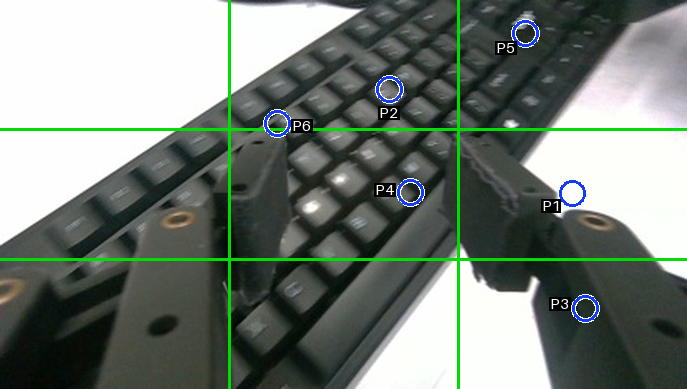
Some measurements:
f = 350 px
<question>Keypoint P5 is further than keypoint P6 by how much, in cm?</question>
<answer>About 6.0 cm.</answer>
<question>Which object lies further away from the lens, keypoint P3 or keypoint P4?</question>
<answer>Keypoint P4.</answer>
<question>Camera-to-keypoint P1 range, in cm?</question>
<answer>About 19.0 cm.</answer>
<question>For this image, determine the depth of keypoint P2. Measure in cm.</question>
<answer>About 18.2 cm.</answer>
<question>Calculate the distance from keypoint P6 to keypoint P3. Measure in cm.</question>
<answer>About 13.7 cm.</answer>
